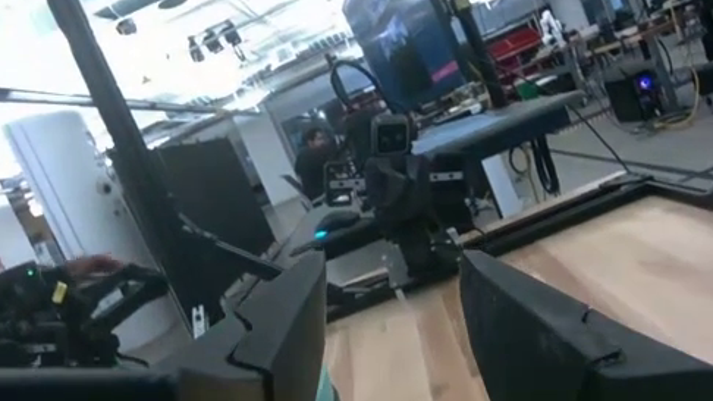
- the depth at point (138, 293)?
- 0.86 metres
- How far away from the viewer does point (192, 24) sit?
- 4.82 metres
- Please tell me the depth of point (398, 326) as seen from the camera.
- 0.67 metres
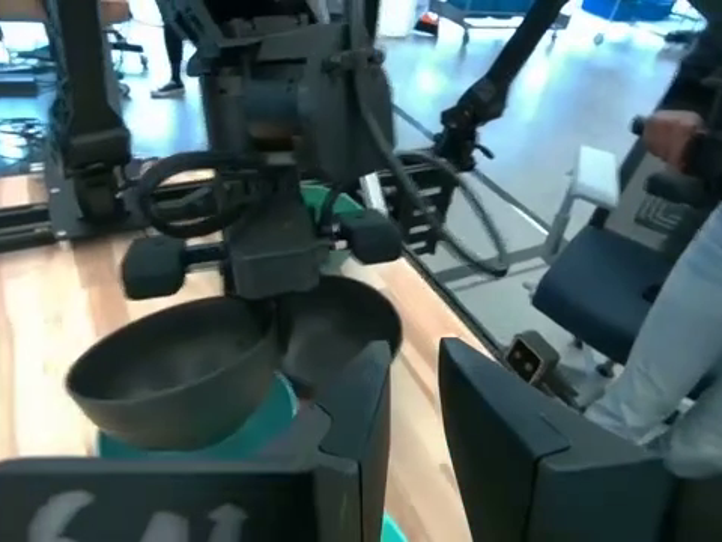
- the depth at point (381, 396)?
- 0.08 metres
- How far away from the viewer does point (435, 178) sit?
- 0.90 metres
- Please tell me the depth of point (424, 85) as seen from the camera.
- 3.75 metres
